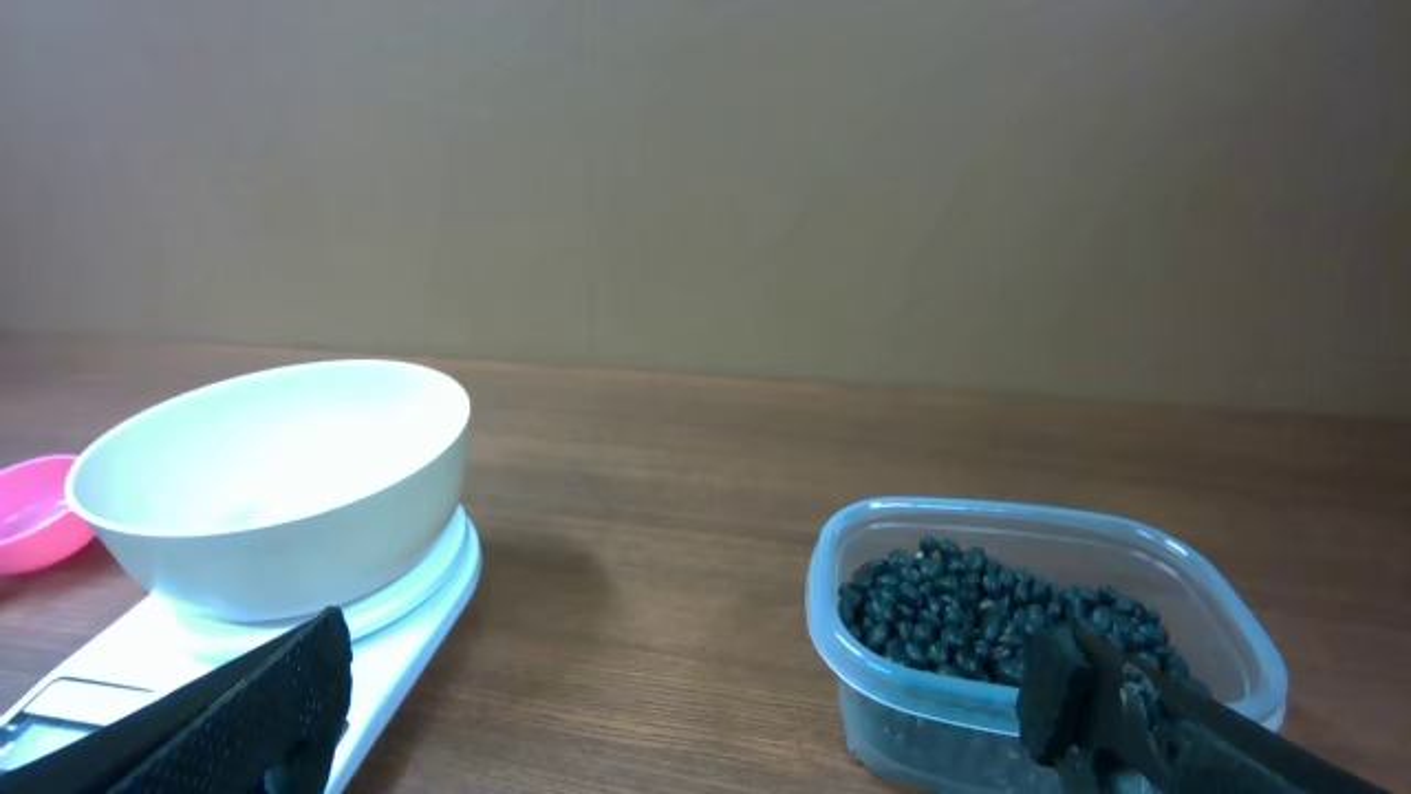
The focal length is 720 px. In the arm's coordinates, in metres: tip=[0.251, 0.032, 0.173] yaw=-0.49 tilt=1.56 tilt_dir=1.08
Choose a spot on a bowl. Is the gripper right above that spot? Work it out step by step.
Bowl: pixel (267, 495)
Going straight down, the gripper lands: below the picture
Gap right in the picture ~ -0.237 m
Gap up in the picture ~ 0.257 m
Picture right, in the arm's axes = (cos(yaw), sin(yaw)) = (cos(-0.49), sin(-0.49)) = (0.882, -0.471)
Picture up, in the arm's axes = (-sin(yaw), cos(yaw)) = (0.471, 0.882)
Move = gap right * picture right + gap up * picture up = -0.237 * (0.882, -0.471) + 0.257 * (0.471, 0.882) = (-0.088, 0.338) m
Target = tip + move = (0.251, 0.032) + (-0.088, 0.338) = (0.163, 0.370) m
Distance to move = sqrt((-0.088)**2 + 0.338**2) = 0.349 m
Lined up (within 0.02 m)? 0.349 >= 0.02, so no
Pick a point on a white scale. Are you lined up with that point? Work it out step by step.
White scale: pixel (164, 647)
Going straight down, the gripper lands: below the picture
Gap right in the picture ~ -0.241 m
Gap up in the picture ~ 0.167 m
Picture right, in the arm's axes = (cos(yaw), sin(yaw)) = (cos(-0.49), sin(-0.49)) = (0.882, -0.471)
Picture up, in the arm's axes = (-sin(yaw), cos(yaw)) = (0.471, 0.882)
Move = gap right * picture right + gap up * picture up = -0.241 * (0.882, -0.471) + 0.167 * (0.471, 0.882) = (-0.134, 0.261) m
Target = tip + move = (0.251, 0.032) + (-0.134, 0.261) = (0.117, 0.293) m
Distance to move = sqrt((-0.134)**2 + 0.261**2) = 0.293 m
Lined up (within 0.02 m)? 0.293 >= 0.02, so no
